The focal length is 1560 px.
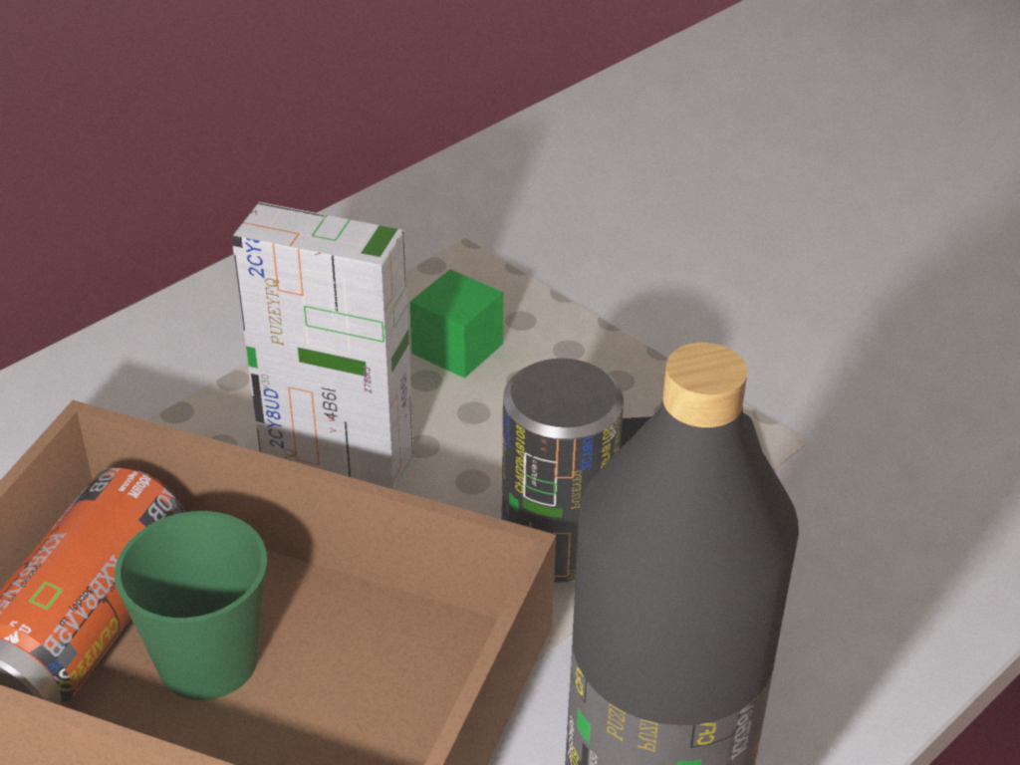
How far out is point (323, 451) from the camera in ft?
3.140

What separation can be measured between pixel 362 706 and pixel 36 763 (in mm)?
168

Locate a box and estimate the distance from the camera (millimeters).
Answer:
(327, 341), 897 millimeters

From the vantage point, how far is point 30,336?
2.383m

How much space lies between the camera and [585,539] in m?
0.616

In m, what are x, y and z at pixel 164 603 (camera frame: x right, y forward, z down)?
(-0.189, 0.851, 0.121)

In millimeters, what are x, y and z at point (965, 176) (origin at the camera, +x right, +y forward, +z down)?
(363, 1241, -164)

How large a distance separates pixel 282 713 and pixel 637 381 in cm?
34.7

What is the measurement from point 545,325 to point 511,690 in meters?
0.337

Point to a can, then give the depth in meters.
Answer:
(557, 447), 0.832 meters

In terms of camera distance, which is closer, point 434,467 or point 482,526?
point 482,526

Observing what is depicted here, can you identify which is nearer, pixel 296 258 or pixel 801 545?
pixel 296 258

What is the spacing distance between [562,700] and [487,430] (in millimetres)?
219

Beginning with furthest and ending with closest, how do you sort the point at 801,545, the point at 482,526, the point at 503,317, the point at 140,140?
1. the point at 140,140
2. the point at 503,317
3. the point at 801,545
4. the point at 482,526

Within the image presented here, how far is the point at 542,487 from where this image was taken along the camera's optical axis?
854 millimetres

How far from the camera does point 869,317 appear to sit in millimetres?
1102

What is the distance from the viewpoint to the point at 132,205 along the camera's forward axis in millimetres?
2652

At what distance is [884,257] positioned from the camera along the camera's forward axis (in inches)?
45.55

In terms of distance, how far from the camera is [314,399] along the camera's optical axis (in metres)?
0.931
